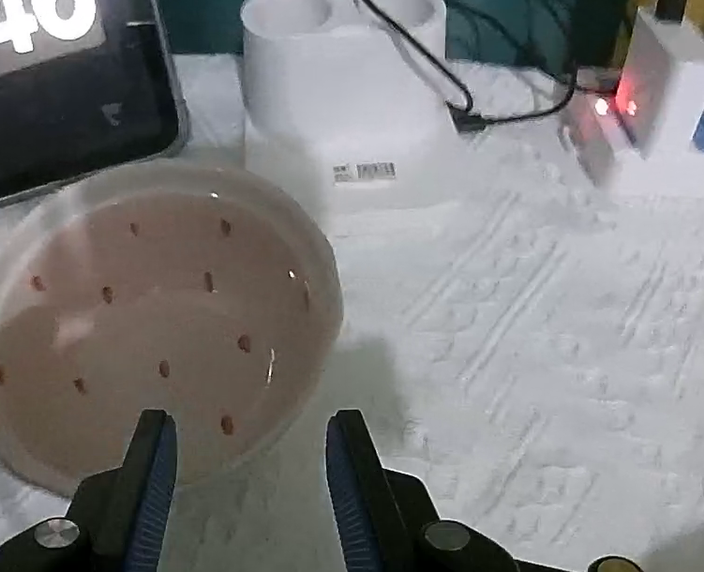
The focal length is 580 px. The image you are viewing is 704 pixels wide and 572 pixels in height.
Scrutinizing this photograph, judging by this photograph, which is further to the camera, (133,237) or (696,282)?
(696,282)

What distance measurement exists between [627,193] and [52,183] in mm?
278

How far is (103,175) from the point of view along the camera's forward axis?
187 millimetres

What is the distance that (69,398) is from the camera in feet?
0.61

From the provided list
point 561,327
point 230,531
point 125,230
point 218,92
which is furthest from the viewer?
point 218,92

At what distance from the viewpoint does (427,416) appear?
20.1cm

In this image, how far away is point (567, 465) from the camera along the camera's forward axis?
190 millimetres

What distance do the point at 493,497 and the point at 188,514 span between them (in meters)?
0.10

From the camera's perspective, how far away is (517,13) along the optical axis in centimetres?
28.4

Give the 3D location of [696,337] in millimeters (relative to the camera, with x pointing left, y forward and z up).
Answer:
(-152, 218, -22)

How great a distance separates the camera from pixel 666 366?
211 mm

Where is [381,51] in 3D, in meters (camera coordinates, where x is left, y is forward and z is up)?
(-0.015, 0.228, 0.097)

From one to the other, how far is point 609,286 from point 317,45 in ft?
0.52

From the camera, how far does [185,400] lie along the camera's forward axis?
0.20 metres

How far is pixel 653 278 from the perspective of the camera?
0.23m

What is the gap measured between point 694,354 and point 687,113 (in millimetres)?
104

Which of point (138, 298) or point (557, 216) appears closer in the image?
point (138, 298)
